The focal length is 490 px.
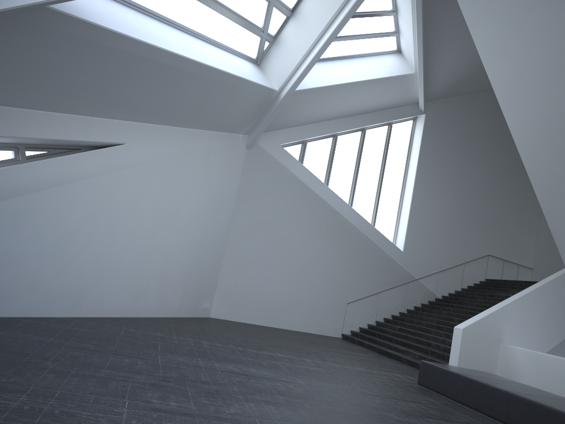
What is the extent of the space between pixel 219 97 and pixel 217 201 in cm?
348

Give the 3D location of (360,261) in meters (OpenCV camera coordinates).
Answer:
(2.94, 1.88, 18.45)

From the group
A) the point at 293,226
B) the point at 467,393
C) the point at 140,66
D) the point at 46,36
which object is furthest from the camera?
the point at 293,226

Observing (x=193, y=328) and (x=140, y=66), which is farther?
(x=193, y=328)

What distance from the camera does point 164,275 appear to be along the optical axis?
40.7 feet

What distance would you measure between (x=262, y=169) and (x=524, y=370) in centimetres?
956

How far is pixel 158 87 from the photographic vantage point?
1014 cm

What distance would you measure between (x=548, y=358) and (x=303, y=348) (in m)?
5.57

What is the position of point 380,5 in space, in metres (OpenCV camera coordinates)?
(3.03, -6.34, 15.06)

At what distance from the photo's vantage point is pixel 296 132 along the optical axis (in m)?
17.2

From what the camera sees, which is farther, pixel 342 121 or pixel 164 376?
pixel 342 121

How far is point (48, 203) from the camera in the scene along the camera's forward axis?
27.7ft

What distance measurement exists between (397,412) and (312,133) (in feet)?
39.8

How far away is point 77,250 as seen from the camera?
9285 millimetres

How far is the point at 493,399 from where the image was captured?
7070 millimetres

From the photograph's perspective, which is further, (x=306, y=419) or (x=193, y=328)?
(x=193, y=328)

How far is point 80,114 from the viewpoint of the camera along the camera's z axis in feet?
30.2

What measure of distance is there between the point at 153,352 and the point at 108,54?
496 cm

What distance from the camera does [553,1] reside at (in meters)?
9.33

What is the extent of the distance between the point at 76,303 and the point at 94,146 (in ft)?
10.5

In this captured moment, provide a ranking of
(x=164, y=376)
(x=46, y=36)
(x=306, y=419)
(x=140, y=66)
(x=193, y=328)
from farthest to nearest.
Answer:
(x=193, y=328) → (x=140, y=66) → (x=46, y=36) → (x=164, y=376) → (x=306, y=419)

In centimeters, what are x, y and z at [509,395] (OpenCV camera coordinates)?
(316, 254, 681)

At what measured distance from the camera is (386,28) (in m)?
16.3
